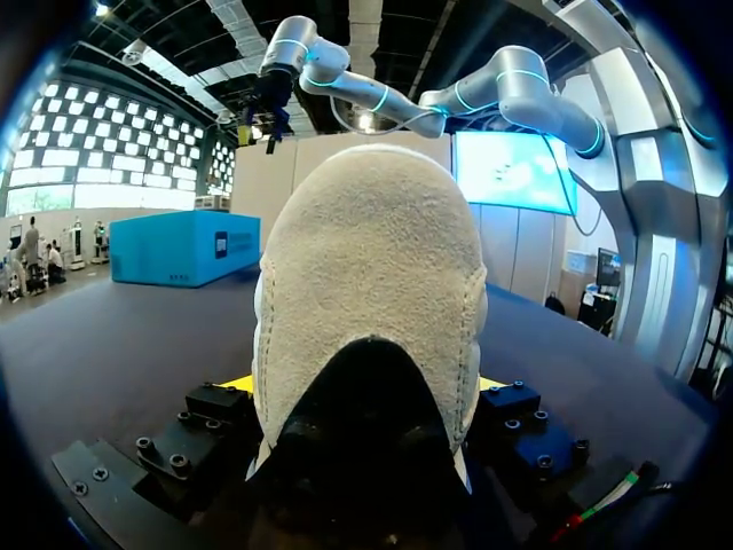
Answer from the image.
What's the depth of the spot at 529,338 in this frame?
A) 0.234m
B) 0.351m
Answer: A
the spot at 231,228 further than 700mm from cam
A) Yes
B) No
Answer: B
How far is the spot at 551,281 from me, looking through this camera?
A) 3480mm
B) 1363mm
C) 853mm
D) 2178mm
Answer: D
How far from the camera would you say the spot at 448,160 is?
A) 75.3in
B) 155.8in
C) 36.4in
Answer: A
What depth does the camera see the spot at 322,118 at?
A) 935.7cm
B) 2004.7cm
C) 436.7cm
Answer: C
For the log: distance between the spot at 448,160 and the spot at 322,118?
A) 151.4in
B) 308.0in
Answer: A
